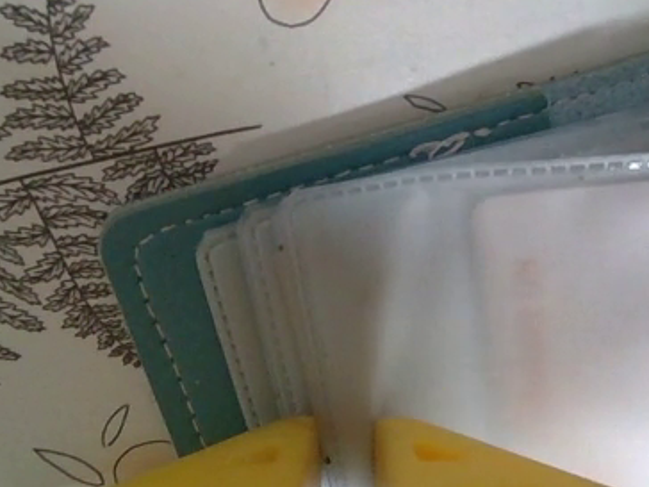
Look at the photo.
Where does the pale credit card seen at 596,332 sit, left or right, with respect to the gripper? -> right
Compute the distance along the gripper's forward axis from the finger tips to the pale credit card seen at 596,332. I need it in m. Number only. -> 0.006
